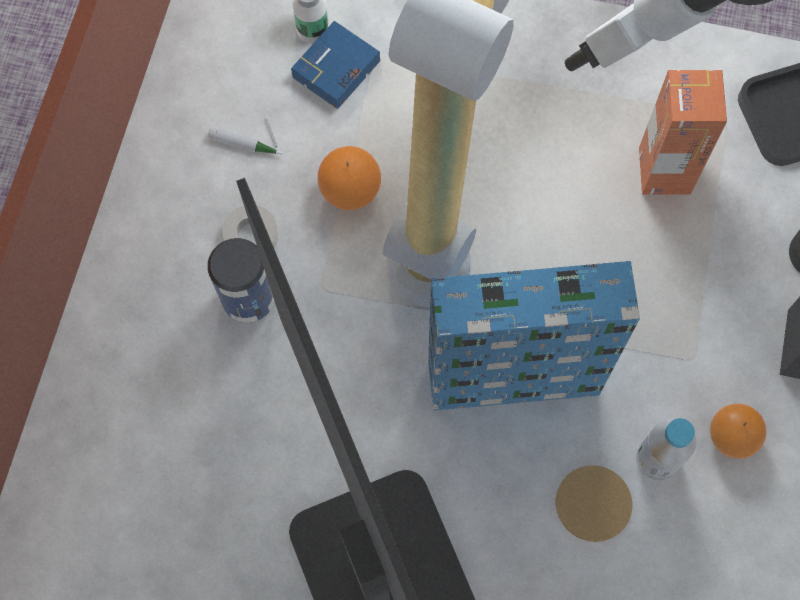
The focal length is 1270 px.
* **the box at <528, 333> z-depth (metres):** 1.3
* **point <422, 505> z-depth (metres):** 1.5
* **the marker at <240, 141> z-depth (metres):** 1.6
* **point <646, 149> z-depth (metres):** 1.6
